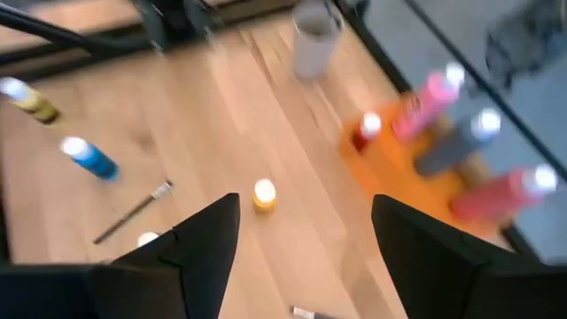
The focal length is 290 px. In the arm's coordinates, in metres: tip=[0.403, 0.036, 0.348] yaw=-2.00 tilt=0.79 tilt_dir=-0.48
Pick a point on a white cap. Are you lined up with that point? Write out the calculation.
White cap: pixel (540, 176)
Going straight down, the gripper lands at: (276, 268)
Offset right in the image ≈ 0.325 m
Offset up in the image ≈ 0.100 m
Image right, in the arm's axes = (cos(yaw), sin(yaw)) = (cos(-2.00), sin(-2.00)) = (-0.416, -0.909)
Image up, in the arm's axes = (-sin(yaw), cos(yaw)) = (0.909, -0.416)
Move = offset right × image right + offset up × image up = 0.325 × (-0.416, -0.909) + 0.100 × (0.909, -0.416) = (-0.044, -0.337) m
Goal = tip + move = (0.403, 0.036) + (-0.044, -0.337) = (0.359, -0.301) m
Distance to move = √((-0.044)² + (-0.337)²) = 0.340 m
Lined up (within 0.02 m)? 0.340 ≥ 0.02, so no
